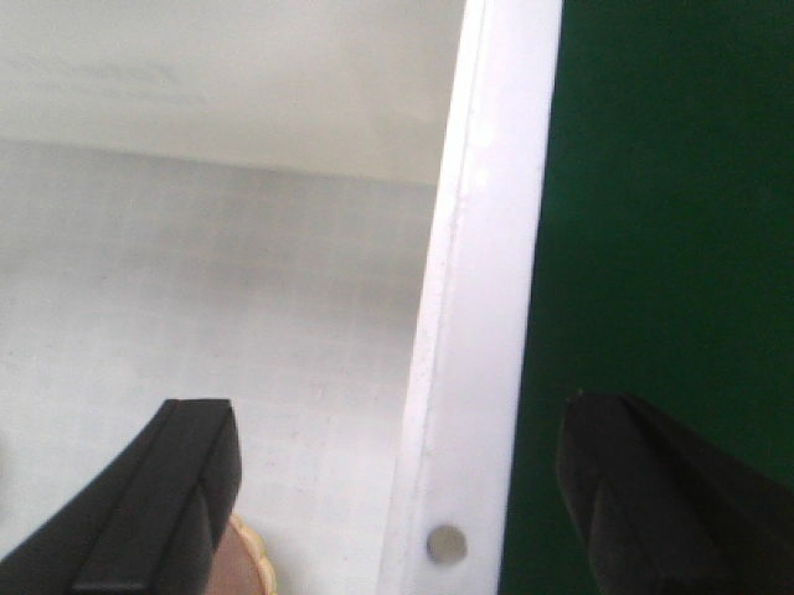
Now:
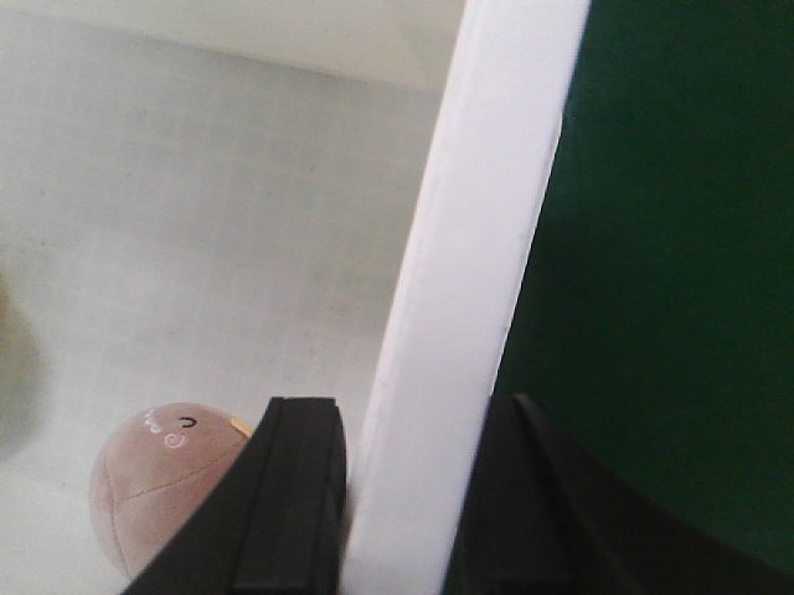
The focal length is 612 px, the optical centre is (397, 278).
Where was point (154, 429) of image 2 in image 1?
hidden
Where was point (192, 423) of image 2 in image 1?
hidden
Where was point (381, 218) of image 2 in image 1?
[353, 296]
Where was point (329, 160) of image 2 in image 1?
[298, 244]
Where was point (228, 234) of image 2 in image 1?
[203, 324]
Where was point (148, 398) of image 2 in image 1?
hidden
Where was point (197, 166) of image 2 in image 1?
[167, 259]
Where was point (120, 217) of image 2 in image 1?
[90, 315]
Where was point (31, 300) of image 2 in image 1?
out of view
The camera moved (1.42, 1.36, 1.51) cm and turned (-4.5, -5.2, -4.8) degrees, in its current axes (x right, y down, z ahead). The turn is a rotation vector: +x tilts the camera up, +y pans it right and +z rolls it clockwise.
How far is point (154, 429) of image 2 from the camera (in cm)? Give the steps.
In image 1: hidden, so can't triangulate
Depth by eye ≈ 30.6 cm
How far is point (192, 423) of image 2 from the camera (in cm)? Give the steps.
In image 1: hidden, so can't triangulate
Depth by eye ≈ 30.7 cm
